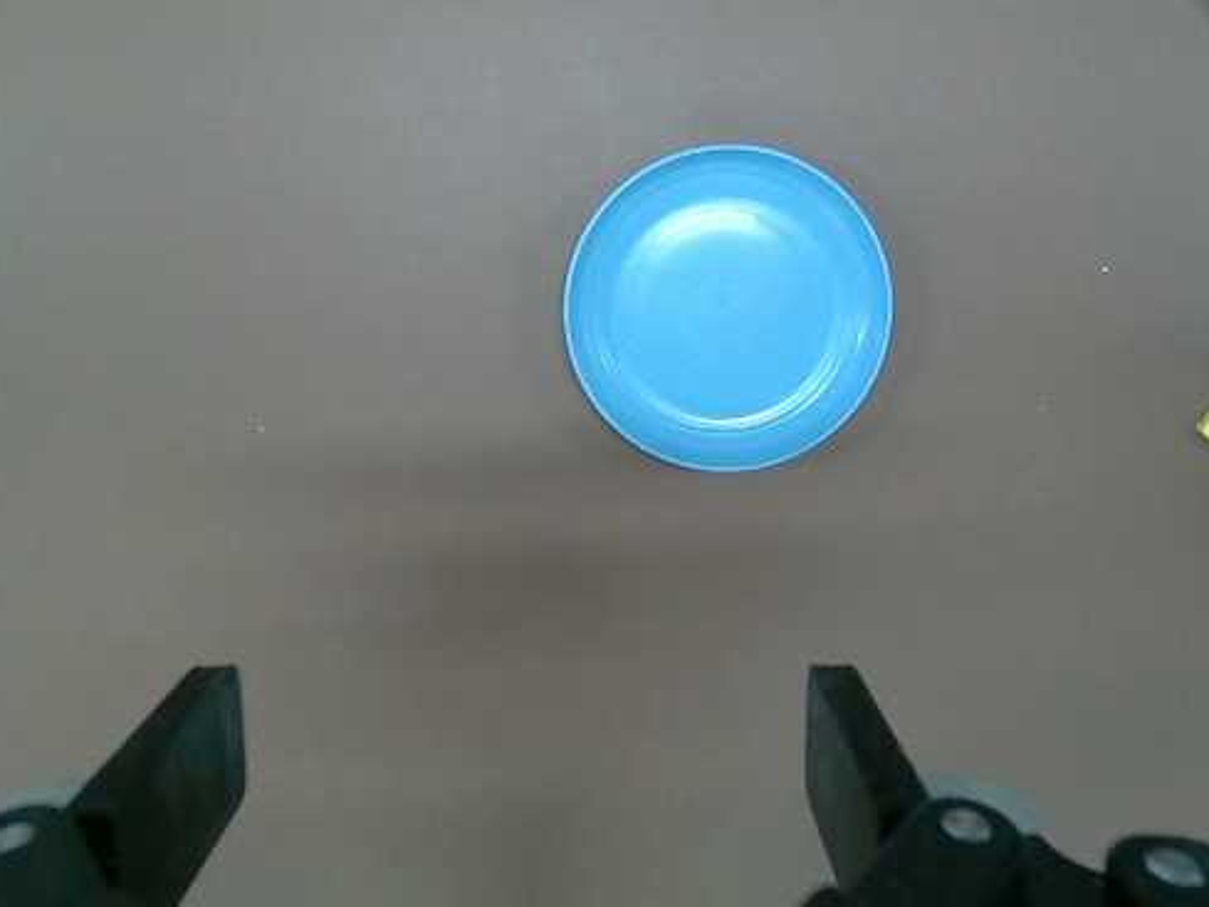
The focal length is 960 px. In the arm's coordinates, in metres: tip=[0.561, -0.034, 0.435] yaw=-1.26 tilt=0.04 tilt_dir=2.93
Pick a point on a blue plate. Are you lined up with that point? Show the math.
Blue plate: pixel (725, 290)
Where the gripper would land: (585, 344)
Gap right in the image ~ 0.087 m
Gap up in the image ~ 0.031 m
Image right, in the arm's axes = (cos(yaw), sin(yaw)) = (cos(-1.26), sin(-1.26)) = (0.306, -0.952)
Image up, in the arm's axes = (-sin(yaw), cos(yaw)) = (0.952, 0.306)
Move = gap right * image right + gap up * image up = 0.087 * (0.306, -0.952) + 0.031 * (0.952, 0.306) = (0.056, -0.073) m
Goal = tip + move = (0.561, -0.034) + (0.056, -0.073) = (0.617, -0.107) m
Length of the move = sqrt(0.056**2 + (-0.073)**2) = 0.092 m
Lined up (within 0.02 m)? 0.092 >= 0.02, so no
